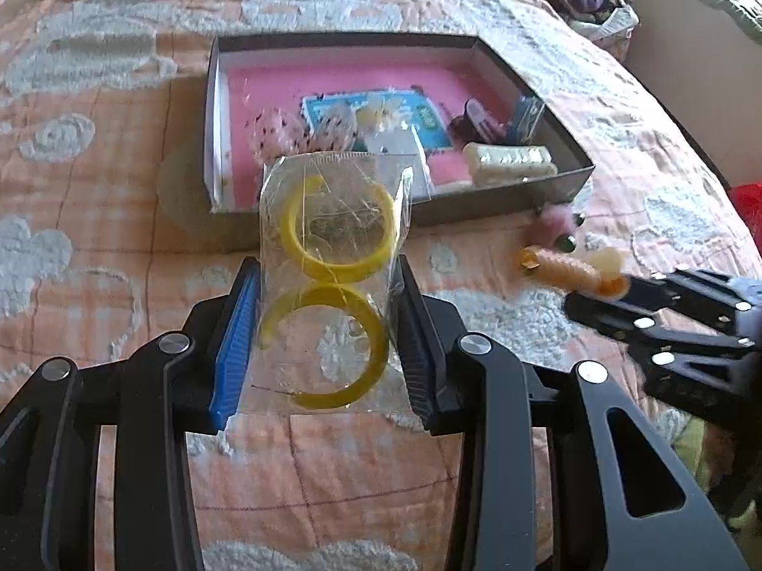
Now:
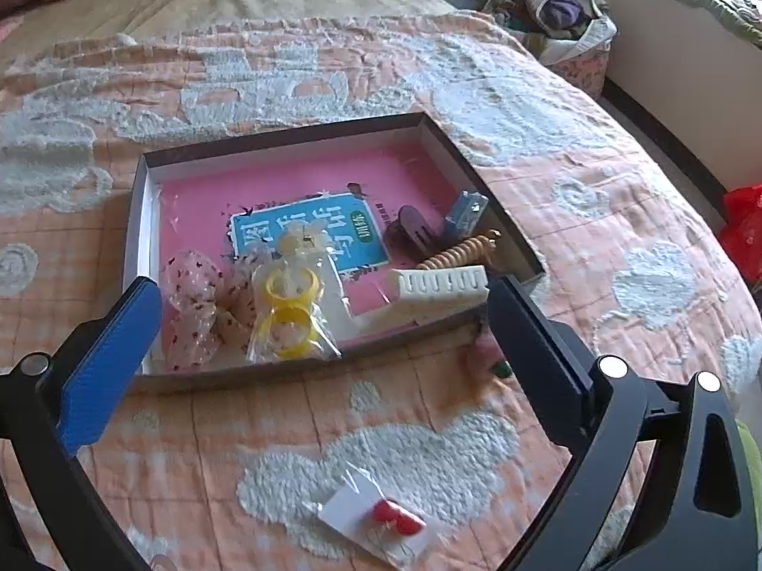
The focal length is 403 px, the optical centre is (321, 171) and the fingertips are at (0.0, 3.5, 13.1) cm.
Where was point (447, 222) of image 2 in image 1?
[507, 126]
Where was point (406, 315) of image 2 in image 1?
[483, 183]
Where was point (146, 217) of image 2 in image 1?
[219, 92]
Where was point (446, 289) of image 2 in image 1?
[519, 162]
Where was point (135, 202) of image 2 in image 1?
[211, 76]
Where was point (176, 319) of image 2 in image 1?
[260, 175]
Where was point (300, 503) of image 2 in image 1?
[386, 362]
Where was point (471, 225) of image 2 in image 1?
[531, 127]
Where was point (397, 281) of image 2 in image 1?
[476, 152]
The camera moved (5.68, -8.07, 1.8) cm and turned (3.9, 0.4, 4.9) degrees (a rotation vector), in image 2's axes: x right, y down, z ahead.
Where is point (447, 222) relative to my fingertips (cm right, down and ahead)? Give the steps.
In image 1: (507, 126)
Lens distortion: too large to triangulate
Depth ≈ 31.6 cm
Right of the camera ≈ 10.3 cm
Down from the camera ≈ 4.2 cm
Offset = (right, down, depth) − fingertips = (10.3, 4.2, 31.6) − (0.0, 3.5, 13.1) = (10.3, 0.7, 18.5) cm
Between the fingers? no
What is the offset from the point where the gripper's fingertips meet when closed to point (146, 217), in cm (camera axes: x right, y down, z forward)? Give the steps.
In image 1: (219, 92)
Lens distortion: too large to triangulate
Depth ≈ 33.9 cm
Right of the camera ≈ -15.8 cm
Down from the camera ≈ 4.2 cm
Offset = (right, down, depth) − fingertips = (-15.8, 4.2, 33.9) − (0.0, 3.5, 13.1) = (-15.8, 0.7, 20.8) cm
Between the fingers? no
